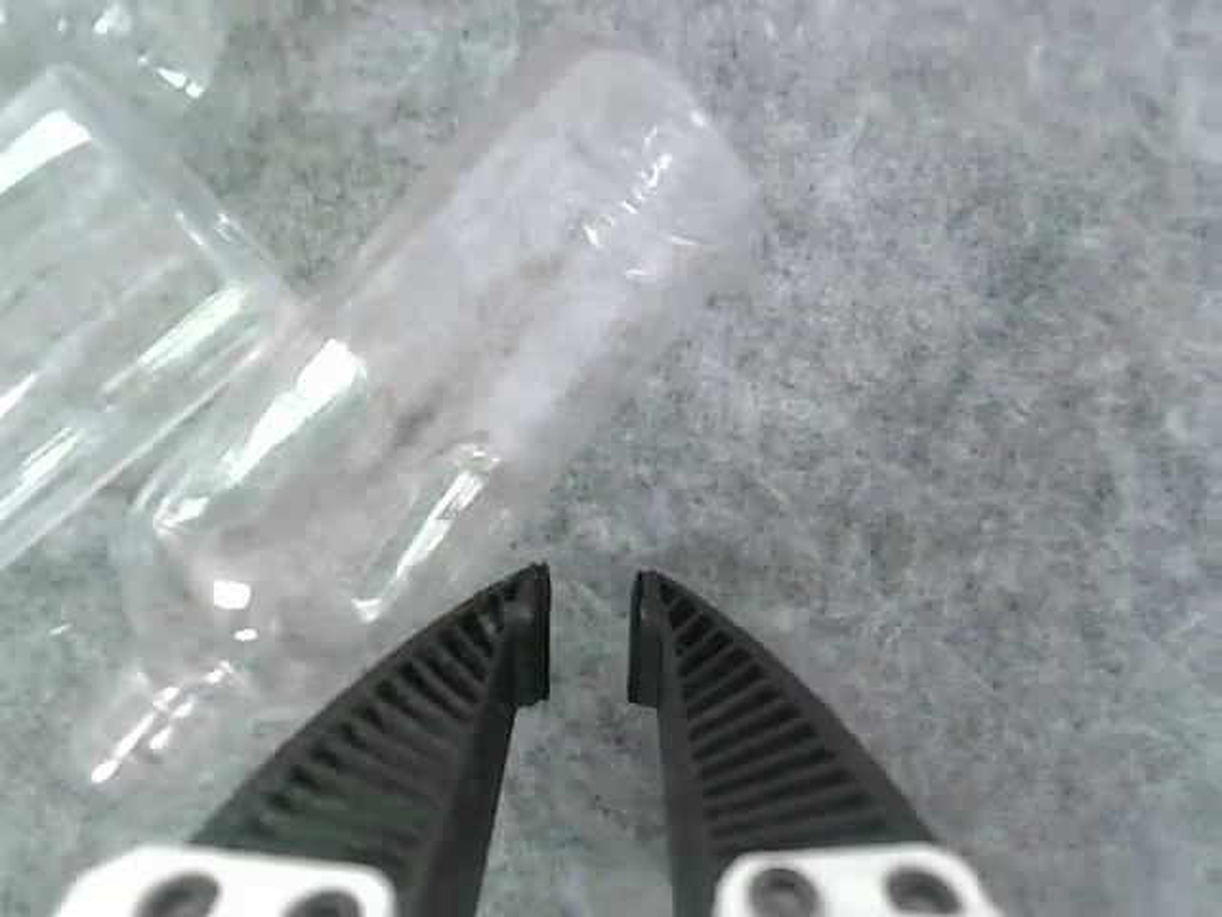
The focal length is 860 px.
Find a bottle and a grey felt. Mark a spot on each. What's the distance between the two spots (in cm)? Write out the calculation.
Bottle: at (346, 495), depth ≈ 14.2 cm
Grey felt: at (927, 453), depth ≈ 14.4 cm
Offset across the image ≈ 9.6 cm
Depth offset = 14.4 - 14.2 = 0.2 cm
Straight-line distance = √(offset across the image² + depth offset²) = √(9.6² + 0.2²) = 9.6 cm
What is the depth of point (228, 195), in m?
0.148
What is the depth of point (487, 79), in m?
0.150
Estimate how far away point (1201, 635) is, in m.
0.141
